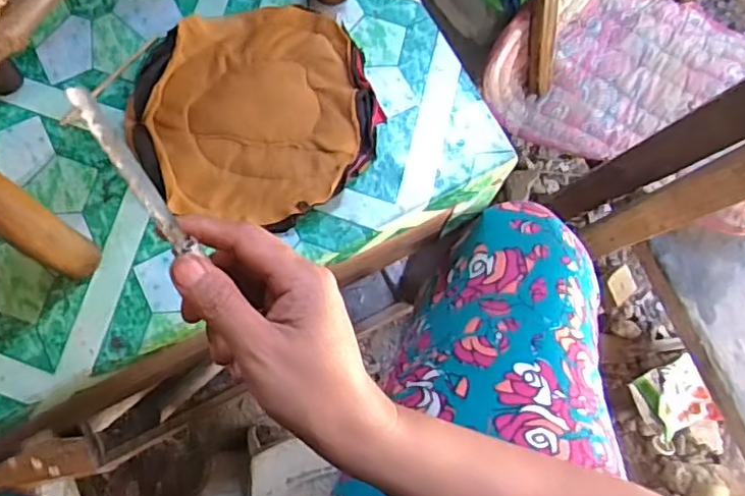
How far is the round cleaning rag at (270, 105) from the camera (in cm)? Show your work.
Edge pixels: (125, 118), (385, 118)
True size ≈ 18.3 cm
Size in the image = 385 − 125 = 260 px
Focal length ≈ 630 px
Distance = focal length × true size ÷ size in the image = 630 × 18.3 ÷ 260 = 44.3 cm
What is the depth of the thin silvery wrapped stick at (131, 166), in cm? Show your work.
Edge pixels: (72, 87), (190, 253)
True size ≈ 8.9 cm
Size in the image = √((190 − 72)² + (253 − 87)²) = 204 px
Distance = focal length × true size ÷ size in the image = 630 × 8.9 ÷ 204 = 27.5 cm
